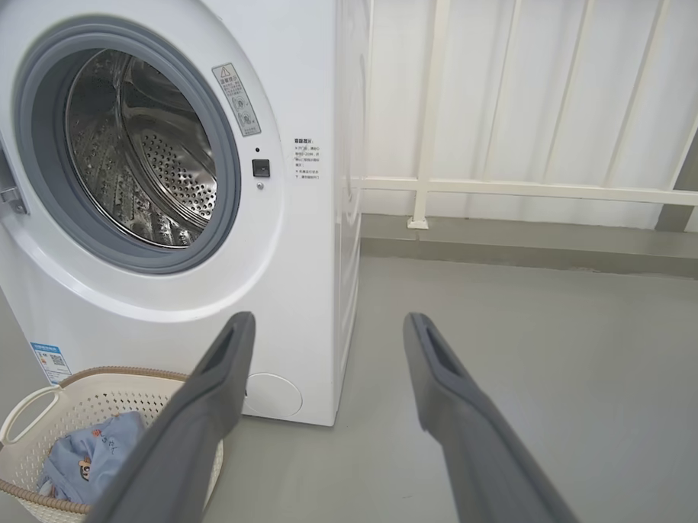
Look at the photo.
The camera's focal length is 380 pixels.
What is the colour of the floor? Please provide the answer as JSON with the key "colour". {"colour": "grey"}
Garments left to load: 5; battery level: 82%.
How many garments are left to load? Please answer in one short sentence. There are 5 garments left to load.
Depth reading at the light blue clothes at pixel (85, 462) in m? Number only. 0.502
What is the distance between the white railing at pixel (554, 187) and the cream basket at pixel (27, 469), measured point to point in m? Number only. 1.410
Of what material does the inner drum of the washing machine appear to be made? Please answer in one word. Metal
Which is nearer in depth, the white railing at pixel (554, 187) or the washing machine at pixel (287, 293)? washing machine
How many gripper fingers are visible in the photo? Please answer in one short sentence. Two gripper fingers are visible.
